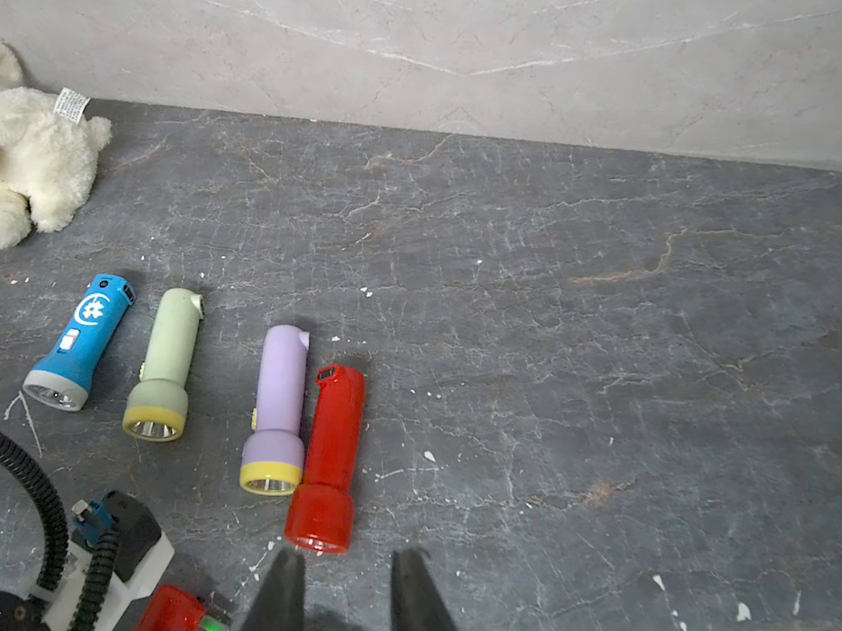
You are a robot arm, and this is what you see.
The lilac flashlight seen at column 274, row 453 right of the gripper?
No.
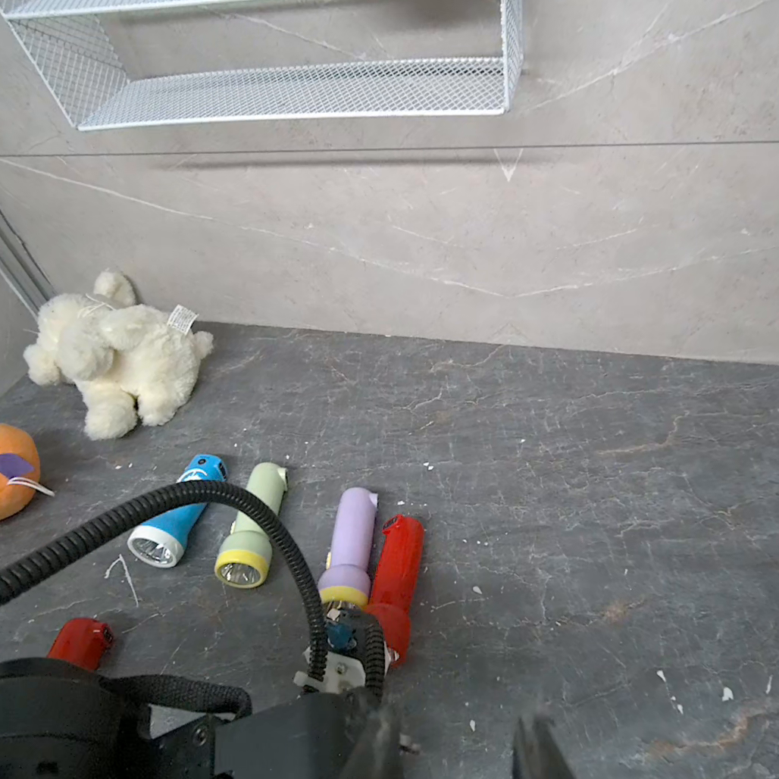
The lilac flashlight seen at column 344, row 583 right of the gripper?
No.
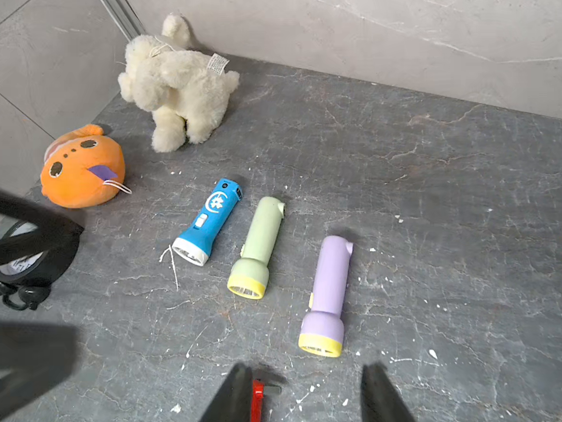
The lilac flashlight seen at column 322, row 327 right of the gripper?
Yes.
